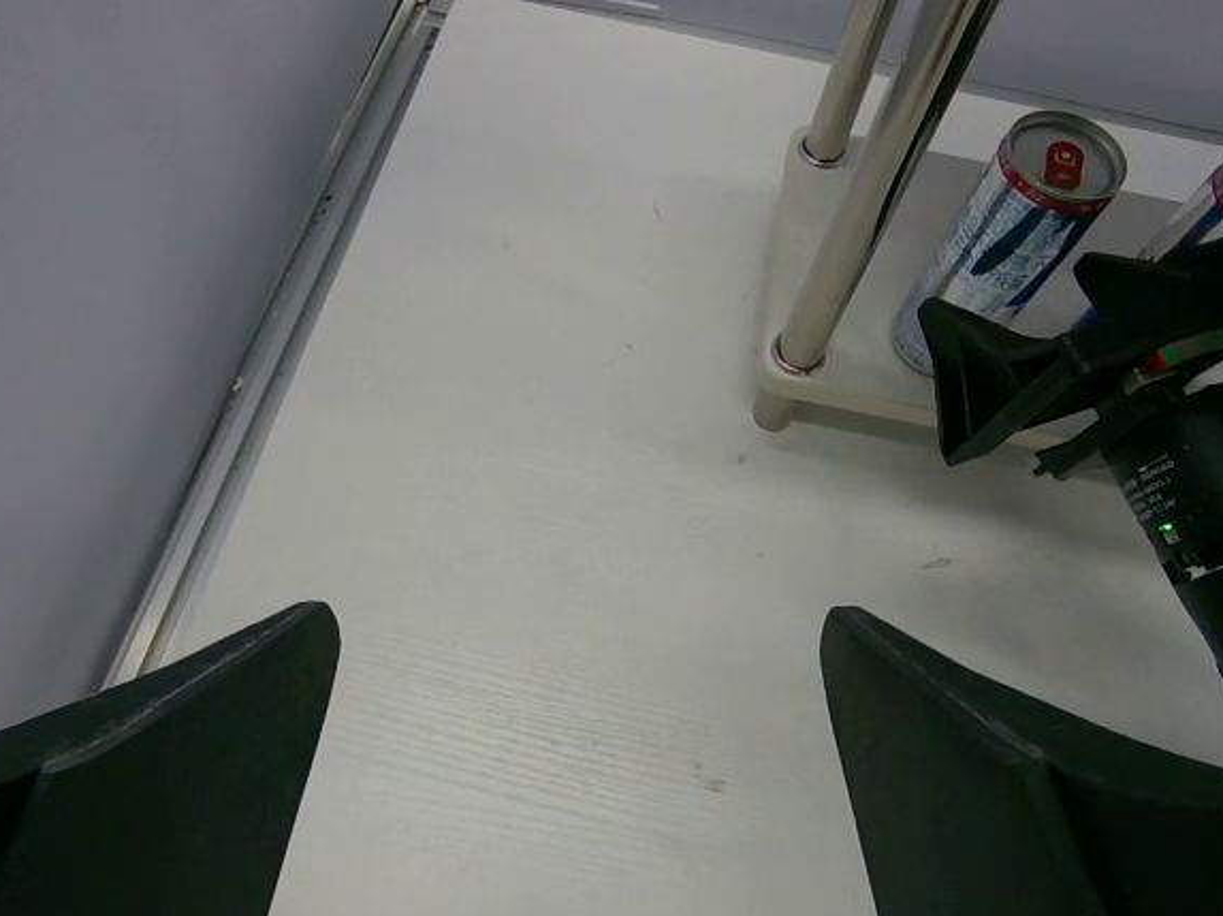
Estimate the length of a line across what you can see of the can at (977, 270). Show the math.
Physical size ≈ 13.7 cm
Edges: (907, 361), (1093, 122)
Size in pixels = √((1093 − 907)² + (361 − 122)²) = 303 px
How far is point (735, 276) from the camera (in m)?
0.557
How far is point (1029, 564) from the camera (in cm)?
48.1
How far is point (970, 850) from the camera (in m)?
0.089
